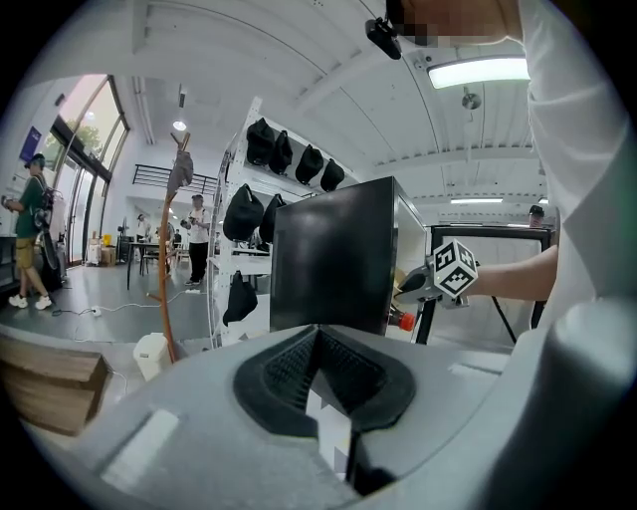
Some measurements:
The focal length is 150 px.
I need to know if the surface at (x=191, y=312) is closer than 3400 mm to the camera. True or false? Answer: True
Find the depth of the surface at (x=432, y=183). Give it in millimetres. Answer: About 2842 mm.
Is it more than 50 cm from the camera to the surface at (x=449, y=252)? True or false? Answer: False
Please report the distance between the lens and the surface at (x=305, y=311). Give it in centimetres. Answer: Approximately 32.6 cm.
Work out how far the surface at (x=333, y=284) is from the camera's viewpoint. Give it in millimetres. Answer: The camera is 272 mm from the surface at (x=333, y=284).
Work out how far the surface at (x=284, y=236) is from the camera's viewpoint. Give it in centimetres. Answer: I'd say 39.7 cm.
